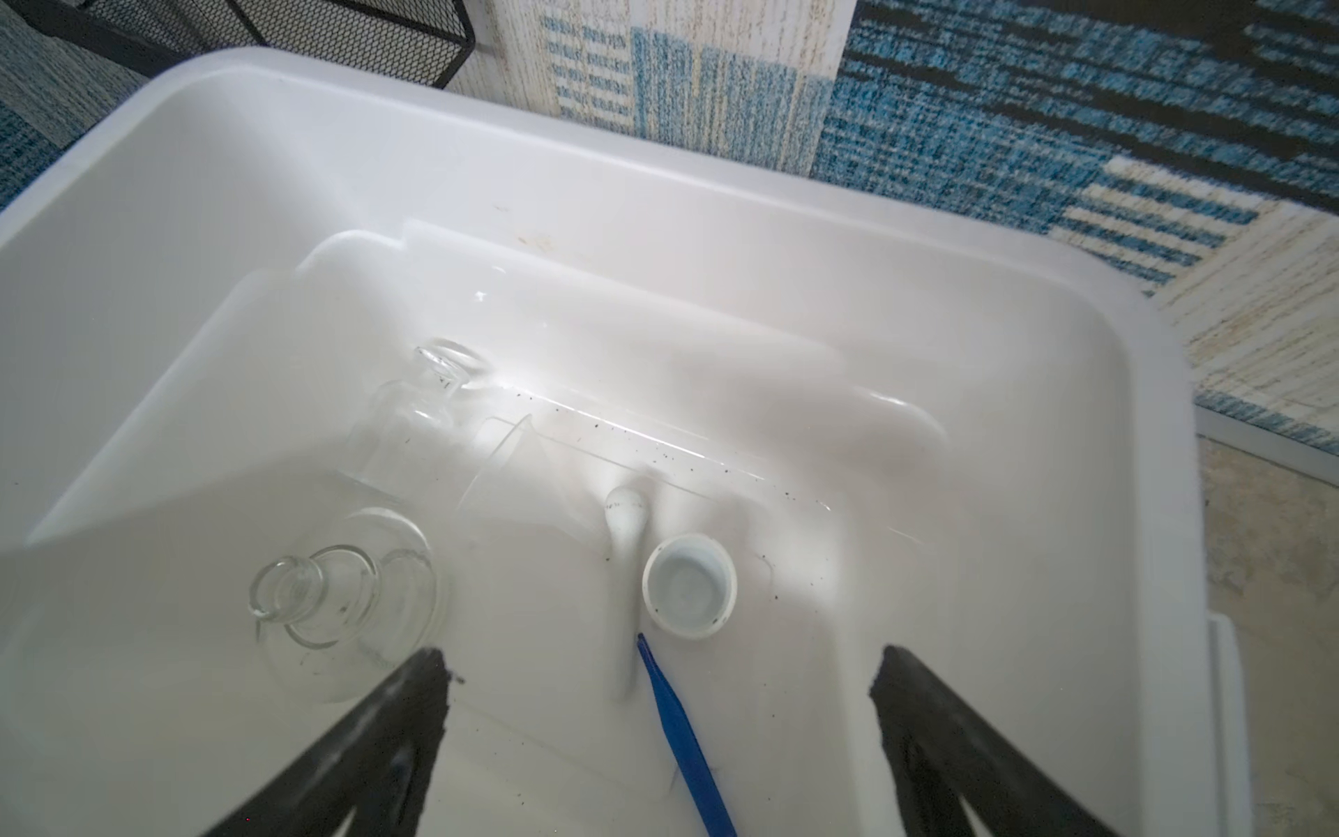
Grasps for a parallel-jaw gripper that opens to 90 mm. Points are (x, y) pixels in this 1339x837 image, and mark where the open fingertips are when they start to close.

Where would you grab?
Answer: [[643, 538], [746, 633]]

